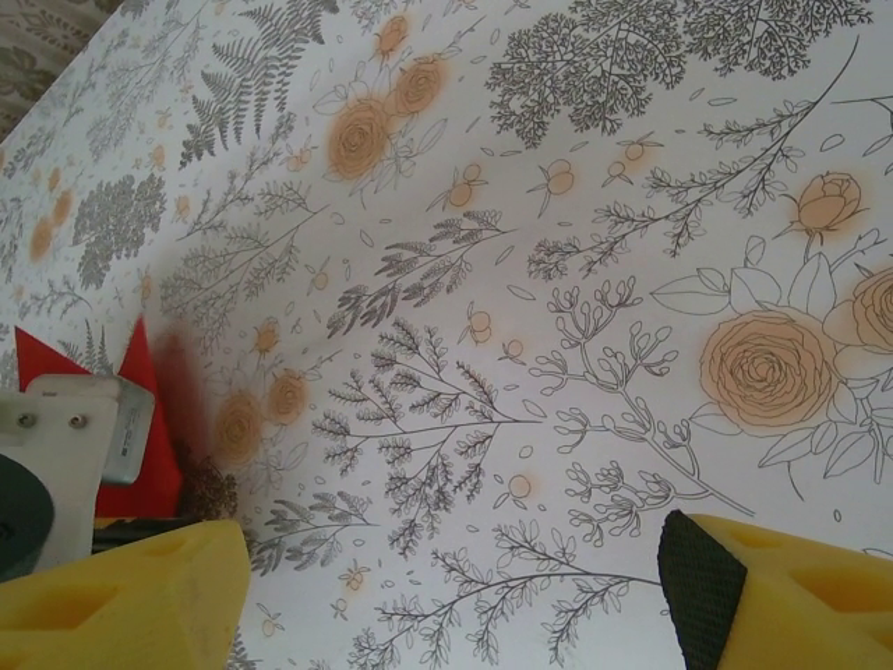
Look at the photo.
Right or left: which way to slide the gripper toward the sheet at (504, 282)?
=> right
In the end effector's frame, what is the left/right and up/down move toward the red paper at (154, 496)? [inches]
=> left 6.4 in, down 5.3 in
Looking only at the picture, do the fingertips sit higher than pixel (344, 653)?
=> yes
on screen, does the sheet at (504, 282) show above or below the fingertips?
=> above
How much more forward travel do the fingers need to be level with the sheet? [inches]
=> 5.9 in
